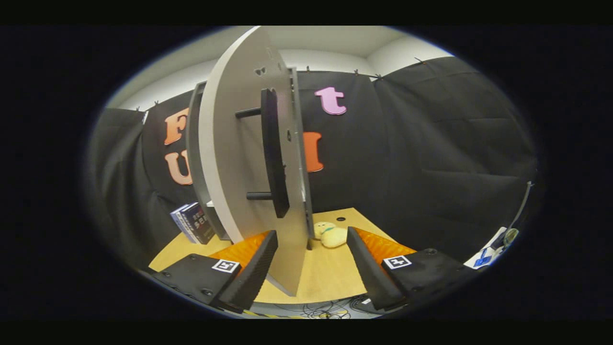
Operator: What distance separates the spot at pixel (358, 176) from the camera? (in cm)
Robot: The distance between the lens and the spot at pixel (358, 176) is 113.9 centimeters.
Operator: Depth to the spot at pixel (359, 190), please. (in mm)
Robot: The spot at pixel (359, 190) appears at a camera distance of 1161 millimeters.
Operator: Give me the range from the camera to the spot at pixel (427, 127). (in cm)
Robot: The spot at pixel (427, 127) has a depth from the camera of 82.2 centimeters.
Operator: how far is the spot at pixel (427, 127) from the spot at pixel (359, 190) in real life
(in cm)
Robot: Measured point to point, the spot at pixel (359, 190) and the spot at pixel (427, 127) are 76.9 centimeters apart.
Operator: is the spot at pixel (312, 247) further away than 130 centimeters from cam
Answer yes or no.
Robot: No.
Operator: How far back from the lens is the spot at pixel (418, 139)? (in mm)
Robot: The spot at pixel (418, 139) has a depth from the camera of 906 millimeters.
